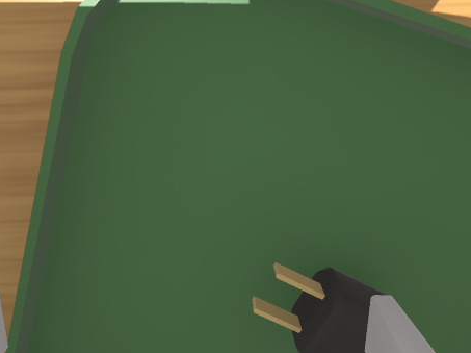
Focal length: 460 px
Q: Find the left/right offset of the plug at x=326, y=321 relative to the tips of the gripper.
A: 3.6 centimeters right.
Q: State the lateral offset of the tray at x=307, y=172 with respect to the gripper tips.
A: 3.3 centimeters right.
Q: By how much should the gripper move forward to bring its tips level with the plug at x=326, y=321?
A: 1.7 centimeters.
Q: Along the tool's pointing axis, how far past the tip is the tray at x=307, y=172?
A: 3.9 centimeters.
